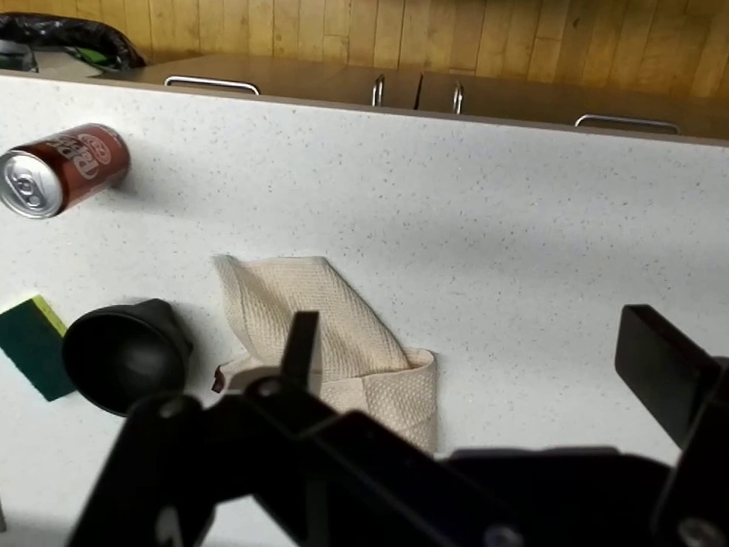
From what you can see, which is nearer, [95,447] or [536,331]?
[536,331]

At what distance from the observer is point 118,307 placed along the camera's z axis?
0.537m

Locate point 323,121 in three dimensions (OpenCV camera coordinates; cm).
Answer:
(-3.5, -12.9, 47.4)

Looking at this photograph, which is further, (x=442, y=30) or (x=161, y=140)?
(x=442, y=30)

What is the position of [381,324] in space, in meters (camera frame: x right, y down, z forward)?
(0.017, 0.051, 0.552)

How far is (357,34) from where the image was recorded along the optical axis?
1263 millimetres

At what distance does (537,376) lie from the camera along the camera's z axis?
557 mm

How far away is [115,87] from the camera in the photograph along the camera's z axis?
0.482 metres

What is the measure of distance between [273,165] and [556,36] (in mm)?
1005

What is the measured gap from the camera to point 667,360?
133 millimetres

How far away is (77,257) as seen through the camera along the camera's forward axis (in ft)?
1.822

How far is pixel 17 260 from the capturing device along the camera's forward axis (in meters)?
0.564

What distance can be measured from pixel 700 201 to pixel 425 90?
1.851ft

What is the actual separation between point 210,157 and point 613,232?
36.2cm

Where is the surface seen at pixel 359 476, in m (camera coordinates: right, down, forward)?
(-0.001, 0.031, 0.084)

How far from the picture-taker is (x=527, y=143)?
46.2 centimetres

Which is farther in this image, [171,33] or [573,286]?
[171,33]

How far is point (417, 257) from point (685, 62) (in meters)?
1.093

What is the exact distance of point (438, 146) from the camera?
1.548 feet

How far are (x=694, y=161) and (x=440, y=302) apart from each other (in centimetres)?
24.4

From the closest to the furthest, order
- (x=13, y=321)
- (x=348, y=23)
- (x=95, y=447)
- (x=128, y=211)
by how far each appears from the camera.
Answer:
(x=128, y=211) < (x=13, y=321) < (x=95, y=447) < (x=348, y=23)

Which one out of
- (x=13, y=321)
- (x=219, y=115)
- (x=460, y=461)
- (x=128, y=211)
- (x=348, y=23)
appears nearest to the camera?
(x=460, y=461)

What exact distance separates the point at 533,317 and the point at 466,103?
0.430 m
